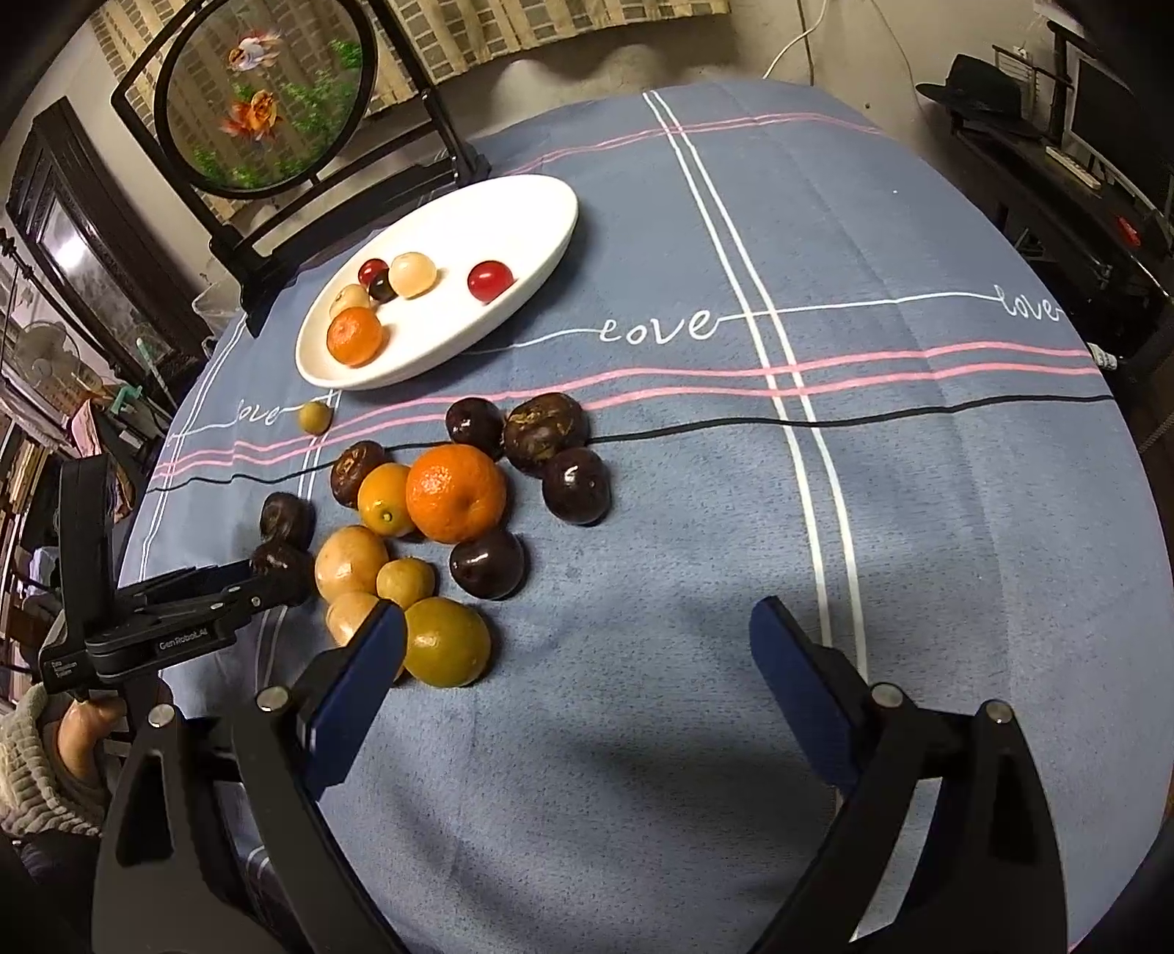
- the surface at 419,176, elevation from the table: 5 centimetres
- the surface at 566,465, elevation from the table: 2 centimetres
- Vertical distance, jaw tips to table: 5 centimetres
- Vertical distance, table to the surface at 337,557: 3 centimetres
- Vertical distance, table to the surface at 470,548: 2 centimetres
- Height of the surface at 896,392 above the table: 0 centimetres
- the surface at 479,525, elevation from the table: 2 centimetres
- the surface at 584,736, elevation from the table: 0 centimetres
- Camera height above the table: 17 centimetres
